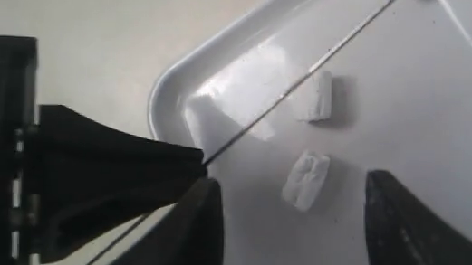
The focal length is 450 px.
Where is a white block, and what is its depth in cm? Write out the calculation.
Location: (306, 176)
Endpoints: (294, 206), (317, 153)
Apparent size = sqrt((317 - 294)**2 + (206 - 153)**2) = 58 px
True size ~ 3.0 cm
Distance = focal length * true size / apparent size = 450 * 3.0 / 58 = 23.3 cm
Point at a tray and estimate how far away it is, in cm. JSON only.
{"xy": [446, 102], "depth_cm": 21.6}
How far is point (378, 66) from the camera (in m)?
0.23
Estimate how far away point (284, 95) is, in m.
0.25
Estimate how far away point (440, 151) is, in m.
0.21
